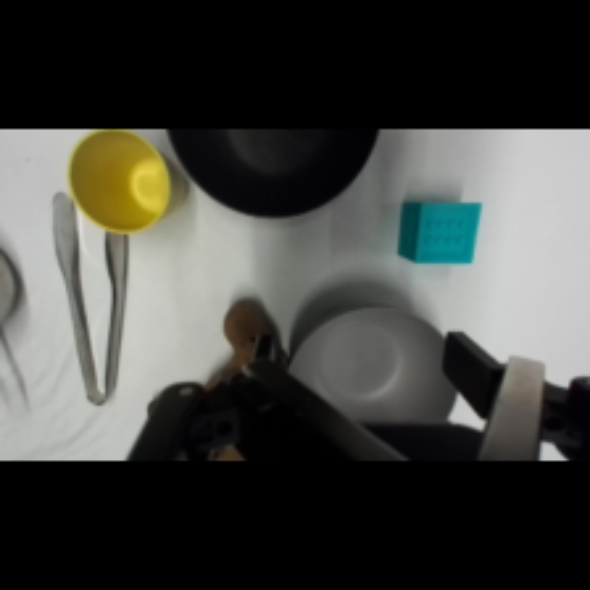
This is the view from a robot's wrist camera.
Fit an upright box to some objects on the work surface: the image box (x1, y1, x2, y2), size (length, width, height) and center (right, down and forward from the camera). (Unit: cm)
teal block: [398, 203, 482, 263], [5.9, 5.2, 5.1], [13.6, -6.2, 31.3] cm
yellow cup: [68, 129, 187, 234], [8.3, 7.5, 8.0], [-13.9, -9.5, 28.9] cm

